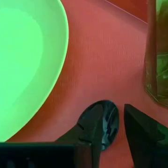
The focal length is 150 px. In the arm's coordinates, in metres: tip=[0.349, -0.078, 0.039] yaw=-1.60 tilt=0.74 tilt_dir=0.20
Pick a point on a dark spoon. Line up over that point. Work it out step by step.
Dark spoon: at (107, 118)
Where the gripper would land: (119, 117)
Gap right in the picture ≈ -0.011 m
Gap up in the picture ≈ -0.001 m
Picture right, in the arm's axes = (cos(yaw), sin(yaw)) = (cos(-1.60), sin(-1.60)) = (-0.029, -1.000)
Picture up, in the arm's axes = (-sin(yaw), cos(yaw)) = (1.000, -0.029)
Move = gap right × picture right + gap up × picture up = -0.011 × (-0.029, -1.000) + (-0.001) × (1.000, -0.029) = (-0.001, 0.011) m
New position = tip + move = (0.349, -0.078) + (-0.001, 0.011) = (0.348, -0.067) m
Length of the move = √((-0.001)² + 0.011²) = 0.011 m
Lined up to begin with (within 0.02 m)? 0.011 < 0.02, so yes
